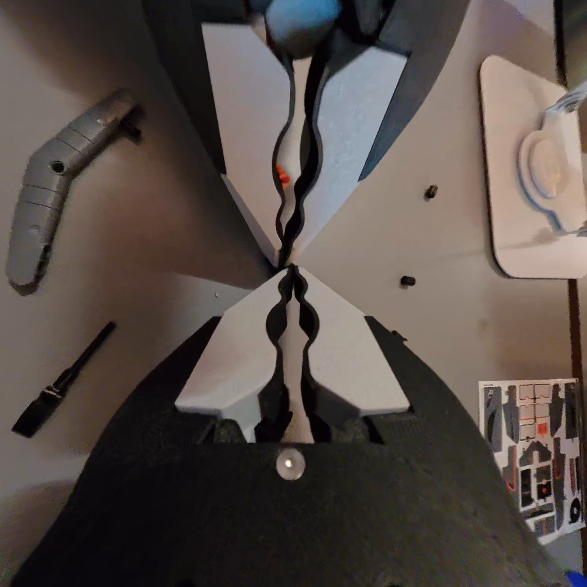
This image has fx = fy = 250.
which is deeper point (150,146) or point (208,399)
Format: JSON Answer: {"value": "point (150,146)"}
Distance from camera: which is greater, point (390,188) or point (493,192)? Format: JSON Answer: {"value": "point (493,192)"}
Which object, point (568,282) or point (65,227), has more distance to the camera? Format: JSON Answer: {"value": "point (568,282)"}
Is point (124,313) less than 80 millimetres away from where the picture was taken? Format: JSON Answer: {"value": false}
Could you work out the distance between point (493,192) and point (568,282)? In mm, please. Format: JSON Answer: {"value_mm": 149}
